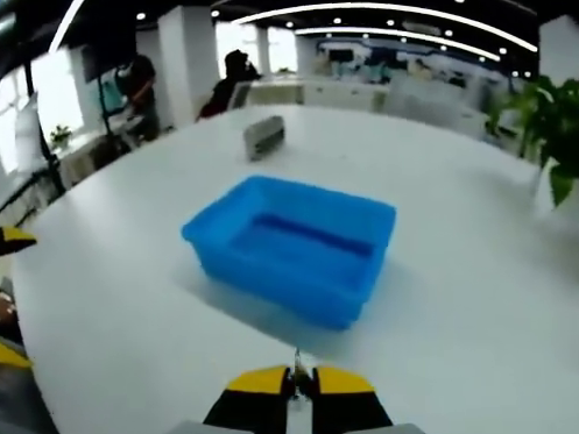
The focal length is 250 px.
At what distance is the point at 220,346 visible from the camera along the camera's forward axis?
171 mm

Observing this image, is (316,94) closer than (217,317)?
No

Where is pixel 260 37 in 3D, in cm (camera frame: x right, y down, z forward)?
(-73.9, -442.3, 485.1)

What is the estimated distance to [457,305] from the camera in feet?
0.60

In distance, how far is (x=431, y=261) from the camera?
0.23 metres

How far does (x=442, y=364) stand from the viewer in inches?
5.54

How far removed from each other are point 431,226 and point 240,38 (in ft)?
19.98

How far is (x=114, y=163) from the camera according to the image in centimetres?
63.9

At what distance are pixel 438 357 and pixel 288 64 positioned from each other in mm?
6534

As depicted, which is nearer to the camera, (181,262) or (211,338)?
(211,338)

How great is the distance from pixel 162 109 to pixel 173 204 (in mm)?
4567

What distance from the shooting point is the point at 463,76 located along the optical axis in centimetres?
334.7

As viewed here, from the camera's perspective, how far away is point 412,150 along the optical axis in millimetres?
520

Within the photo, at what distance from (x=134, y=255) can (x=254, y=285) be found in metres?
0.18

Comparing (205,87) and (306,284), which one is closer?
(306,284)

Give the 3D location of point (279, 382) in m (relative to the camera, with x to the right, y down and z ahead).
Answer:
(-0.004, 0.061, 0.077)

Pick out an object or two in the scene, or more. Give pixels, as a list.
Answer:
- tweezers (297, 368)

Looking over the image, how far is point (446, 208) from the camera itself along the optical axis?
31.7 cm
